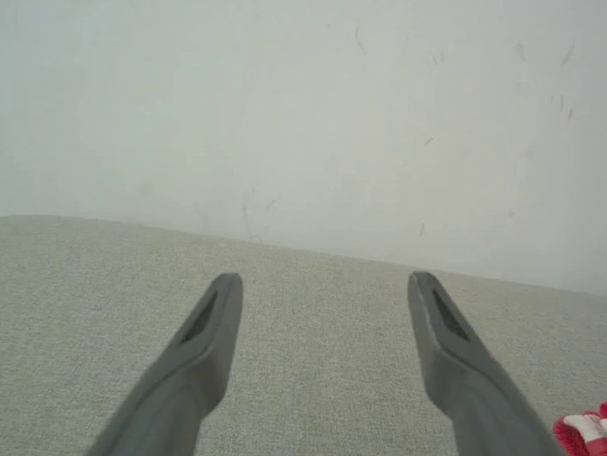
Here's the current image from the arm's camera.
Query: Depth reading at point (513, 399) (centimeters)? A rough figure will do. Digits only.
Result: 7
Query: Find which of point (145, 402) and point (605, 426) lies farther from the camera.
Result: point (605, 426)
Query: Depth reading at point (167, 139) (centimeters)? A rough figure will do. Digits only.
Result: 59
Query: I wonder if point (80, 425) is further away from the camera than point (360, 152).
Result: No.
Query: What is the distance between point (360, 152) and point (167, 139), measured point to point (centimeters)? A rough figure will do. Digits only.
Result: 26
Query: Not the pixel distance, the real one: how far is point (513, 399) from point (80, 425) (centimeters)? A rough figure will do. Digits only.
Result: 25
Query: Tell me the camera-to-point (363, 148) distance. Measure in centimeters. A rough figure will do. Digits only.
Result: 58
